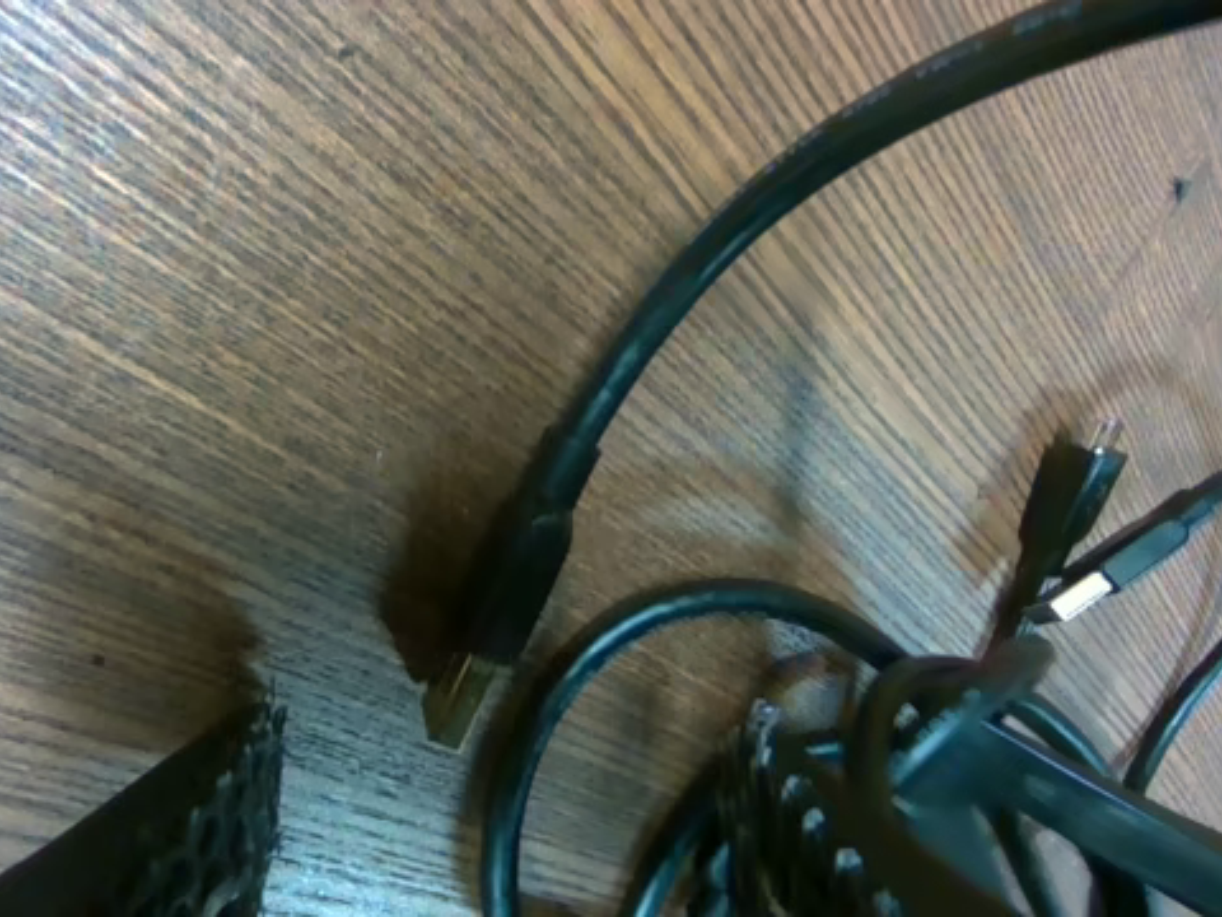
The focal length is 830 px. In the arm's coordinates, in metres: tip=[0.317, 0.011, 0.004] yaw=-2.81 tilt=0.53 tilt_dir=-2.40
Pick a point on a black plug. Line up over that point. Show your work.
Black plug: at (520, 556)
Going straight down, the gripper lands at: (450, 689)
Offset right in the image ~ 0.009 m
Offset up in the image ~ 0.018 m
Image right, in the arm's axes = (cos(yaw), sin(yaw)) = (cos(-2.81), sin(-2.81)) = (-0.946, -0.326)
Image up, in the arm's axes = (-sin(yaw), cos(yaw)) = (0.326, -0.946)
Move = offset right * image right + offset up * image up = 0.009 * (-0.946, -0.326) + 0.018 * (0.326, -0.946) = (-0.003, -0.020) m
Target = tip + move = (0.317, 0.011) + (-0.003, -0.020) = (0.314, -0.009) m
Distance to move = sqrt((-0.003)**2 + (-0.020)**2) = 0.02022 m
Lined up before the move (within 0.02 m)? 0.02022 >= 0.02, so no
